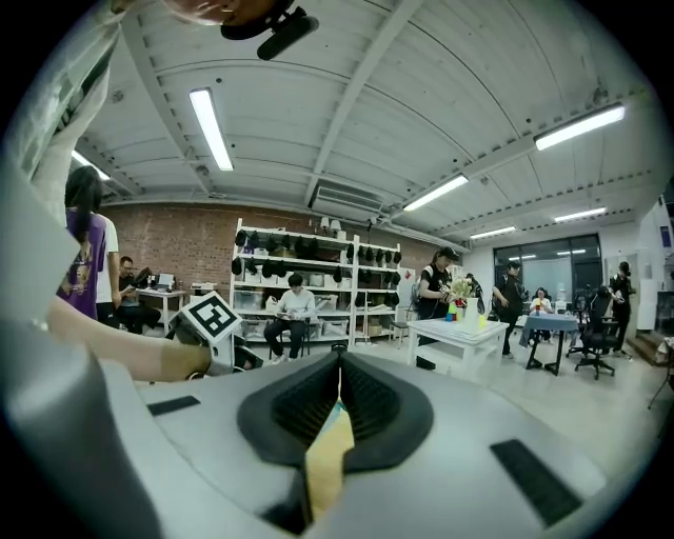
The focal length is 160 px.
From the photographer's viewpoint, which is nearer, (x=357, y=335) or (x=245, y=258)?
(x=245, y=258)

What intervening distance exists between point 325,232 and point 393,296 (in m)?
1.814

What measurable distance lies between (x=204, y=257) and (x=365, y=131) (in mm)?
3354

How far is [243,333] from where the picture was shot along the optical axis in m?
2.069

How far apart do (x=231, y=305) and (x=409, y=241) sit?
432.1 cm

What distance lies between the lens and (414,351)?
1.189 metres

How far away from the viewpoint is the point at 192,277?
2.372 meters

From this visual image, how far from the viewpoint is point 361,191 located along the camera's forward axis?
272.5 centimetres

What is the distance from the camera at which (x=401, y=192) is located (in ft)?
9.084

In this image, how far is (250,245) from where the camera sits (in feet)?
7.740

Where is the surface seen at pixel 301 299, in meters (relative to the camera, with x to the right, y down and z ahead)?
(-0.538, 0.344, 2.170)

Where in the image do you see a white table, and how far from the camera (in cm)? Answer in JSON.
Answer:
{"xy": [463, 332], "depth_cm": 91.8}

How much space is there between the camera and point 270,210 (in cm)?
296.1

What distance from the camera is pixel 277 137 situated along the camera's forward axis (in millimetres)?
1617

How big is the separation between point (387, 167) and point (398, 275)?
1952 mm

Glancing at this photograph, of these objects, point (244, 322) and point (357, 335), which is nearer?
point (244, 322)

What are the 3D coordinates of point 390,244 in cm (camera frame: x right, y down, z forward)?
(127.1, -76.9, 391.0)
